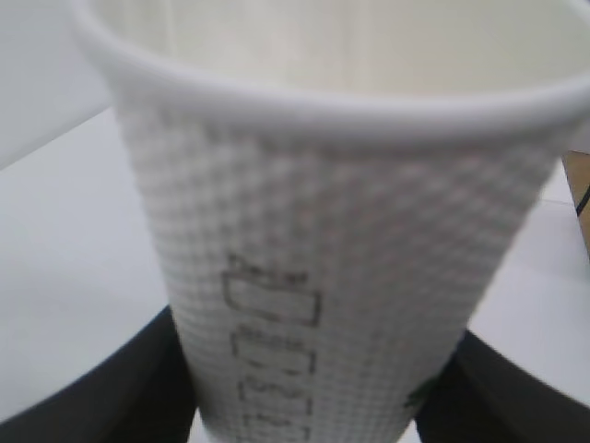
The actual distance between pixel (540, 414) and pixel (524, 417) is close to 0.003 metres.
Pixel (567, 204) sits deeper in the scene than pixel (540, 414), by 0.366 metres.
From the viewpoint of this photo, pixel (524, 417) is 0.066 metres away.
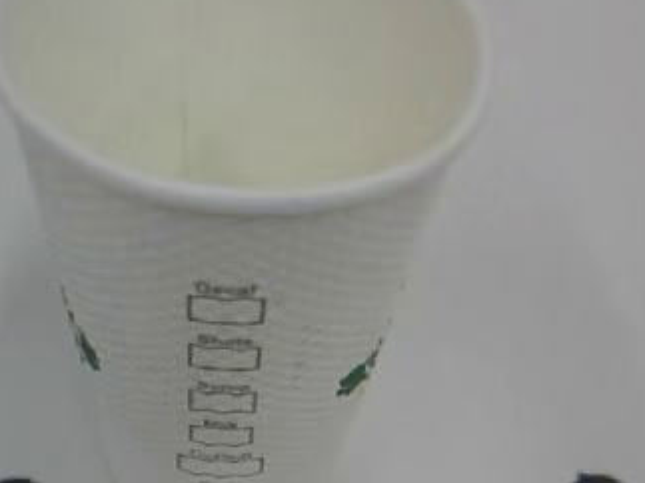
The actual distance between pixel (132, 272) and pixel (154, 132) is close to 0.072 metres.
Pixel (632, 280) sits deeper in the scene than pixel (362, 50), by 0.101 metres.
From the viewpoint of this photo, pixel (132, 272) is 0.149 metres away.
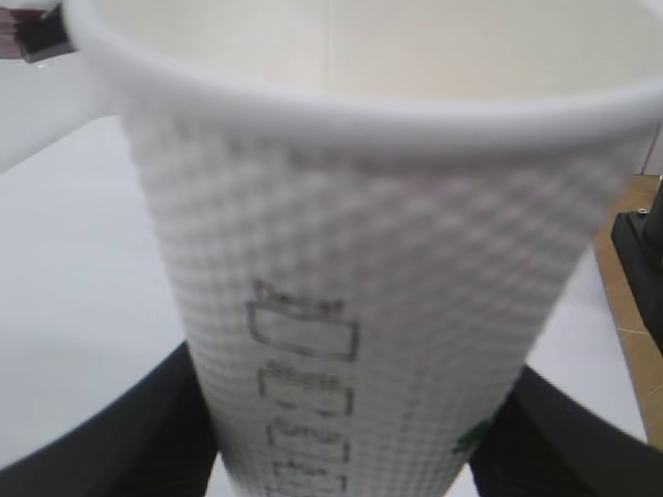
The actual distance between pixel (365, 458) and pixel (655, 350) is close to 0.354 metres.
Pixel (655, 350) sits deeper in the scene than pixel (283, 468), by 0.269 metres.
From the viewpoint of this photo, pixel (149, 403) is 0.085 metres away.
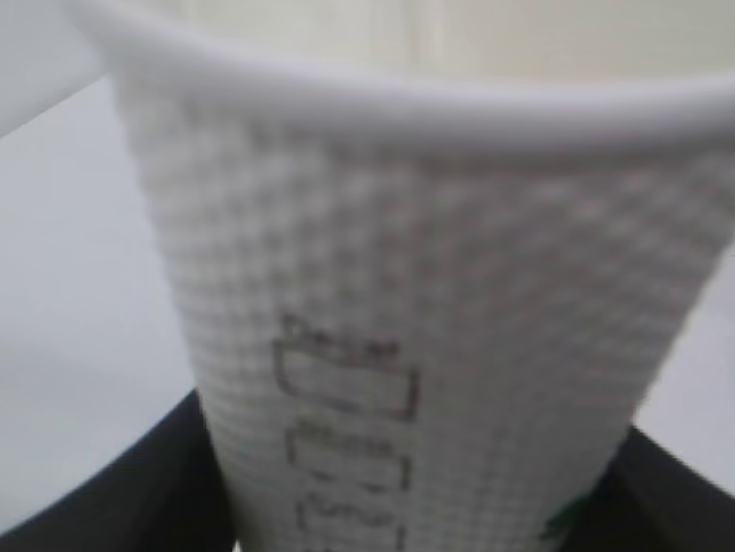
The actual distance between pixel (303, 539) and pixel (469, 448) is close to 0.029 metres.
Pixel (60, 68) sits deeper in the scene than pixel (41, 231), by 0.145 metres.
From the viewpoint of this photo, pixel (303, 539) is 0.082 metres away.
